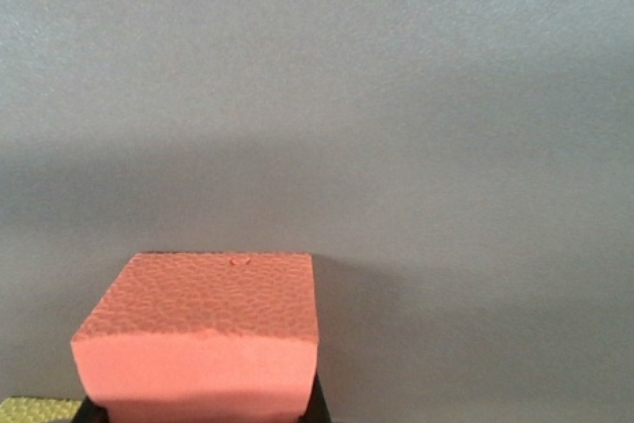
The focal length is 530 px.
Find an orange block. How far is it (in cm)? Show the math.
Position in the image: (196, 347)
Edges: (85, 386), (310, 386)
Span in the image = 310 - 85 = 225 px
True span ≈ 5.2 cm
Distance from the camera = focal length · true span / span in the image = 530 · 5.2 / 225 = 12.2 cm
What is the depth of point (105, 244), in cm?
18.5
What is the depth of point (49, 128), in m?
0.177
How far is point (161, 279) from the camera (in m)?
0.149
